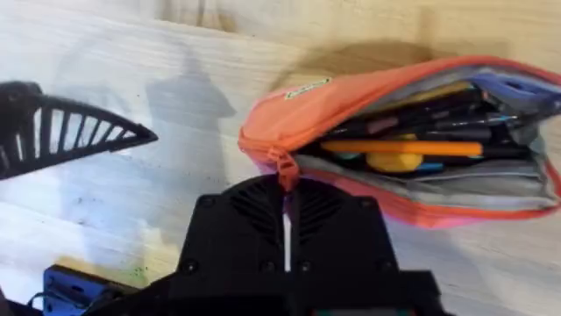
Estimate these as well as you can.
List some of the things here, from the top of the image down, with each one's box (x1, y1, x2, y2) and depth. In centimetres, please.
- orange pen: [321, 140, 484, 156]; 23.3 cm
- yellow round object: [366, 153, 423, 173]; 24.6 cm

